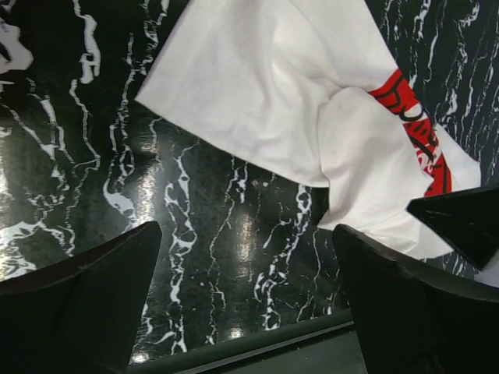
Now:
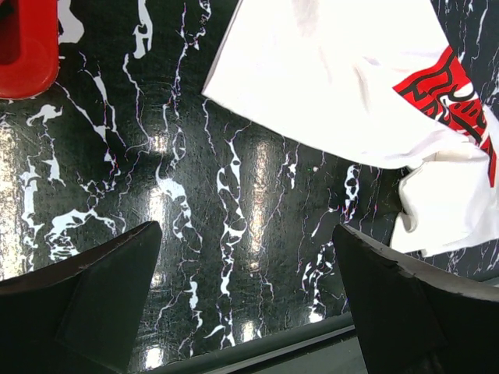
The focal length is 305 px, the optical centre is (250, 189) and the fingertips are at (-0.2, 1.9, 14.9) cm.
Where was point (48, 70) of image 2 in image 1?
out of view
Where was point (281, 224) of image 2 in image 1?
[231, 235]
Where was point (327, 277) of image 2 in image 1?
[281, 287]
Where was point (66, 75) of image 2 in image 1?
[14, 98]
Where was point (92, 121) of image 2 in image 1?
[40, 140]
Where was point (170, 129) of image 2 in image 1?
[117, 148]
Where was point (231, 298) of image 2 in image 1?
[181, 305]
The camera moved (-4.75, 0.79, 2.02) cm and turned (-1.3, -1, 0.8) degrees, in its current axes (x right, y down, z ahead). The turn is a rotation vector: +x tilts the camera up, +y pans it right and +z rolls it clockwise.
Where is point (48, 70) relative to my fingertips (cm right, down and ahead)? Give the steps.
Match in image 1: out of view, so can't triangulate
Estimated depth ~ 13.9 cm
Right of the camera = (x - centre x) * depth / focal length = (48 - 250) * 13.9 / 305 = -9.2 cm
Down from the camera = (y - centre y) * depth / focal length = (70 - 189) * 13.9 / 305 = -5.4 cm
Offset = (right, down, depth) - fingertips = (-9.2, -5.4, 13.9) - (-0.2, 1.9, 14.9) = (-9.0, -7.3, -1.0) cm
Would the fingertips close on that exact spot? no
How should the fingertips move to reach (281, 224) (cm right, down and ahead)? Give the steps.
Match in image 1: (231, 235)
Lens distortion: small
With the camera's turn undone = (231, 235) rotated by (1.3, 1, -0.8) degrees = (237, 228)
Disparity in x = 237 - 281 = -44 px
Pixels from centre = 237 - 250 = -13 px
Depth = (focal length * move right - pixels from centre * move ahead) / disparity = (305 * (-4.75) - (-13) * 2.02) / (-44) = (-1448.75 - (-26.26)) / (-44) = -1422.49 / (-44) = 32.3 cm
Right of the camera = (x - centre x) * depth / focal length = (281 - 250) * 32.3 / 305 = 3.3 cm
Down from the camera = (y - centre y) * depth / focal length = (224 - 189) * 32.3 / 305 = 3.7 cm
Offset = (right, down, depth) - fingertips = (3.3, 3.7, 32.3) - (-0.2, 1.9, 14.9) = (3.5, 1.8, 17.4) cm
Would the fingertips close on that exact spot? no
